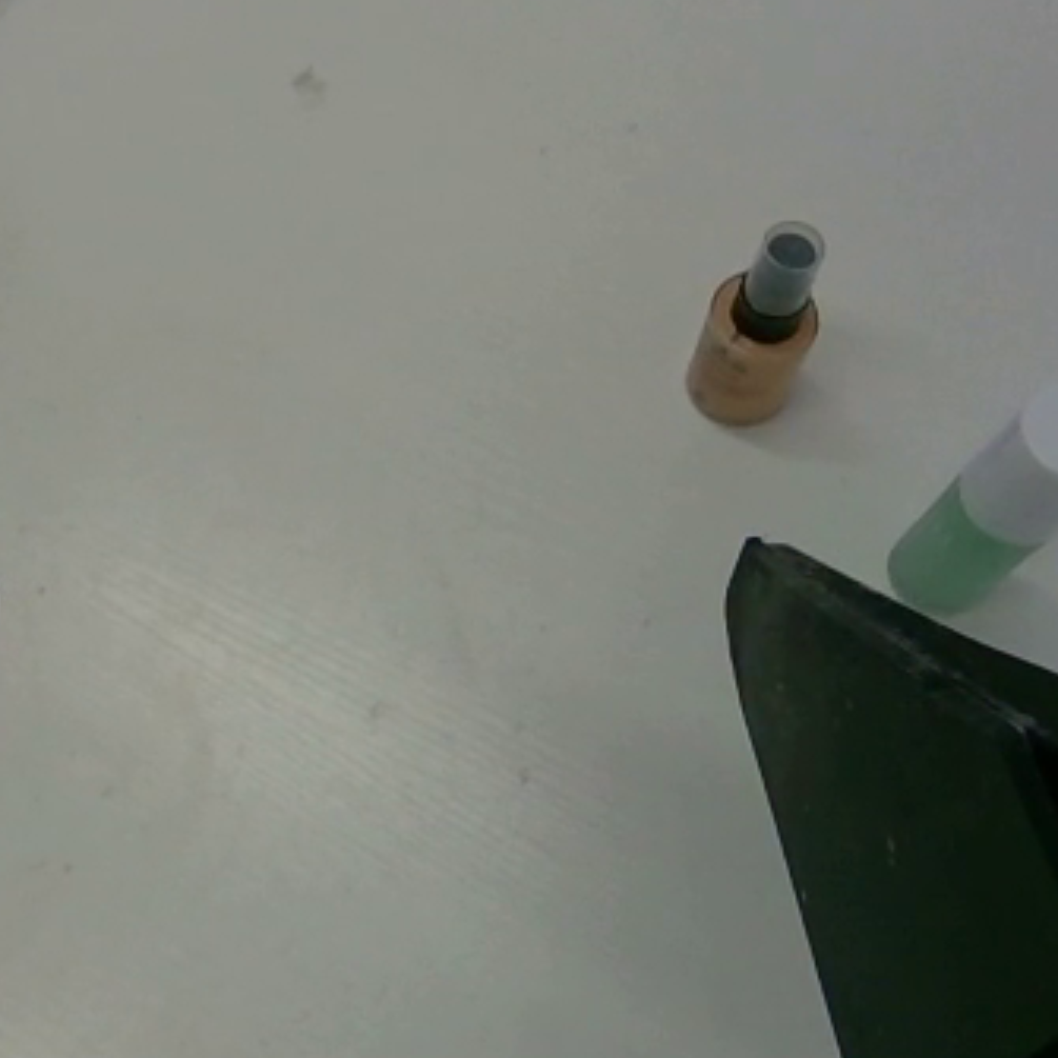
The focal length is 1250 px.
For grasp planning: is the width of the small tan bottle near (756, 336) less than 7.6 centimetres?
Yes.
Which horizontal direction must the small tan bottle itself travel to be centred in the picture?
Left.
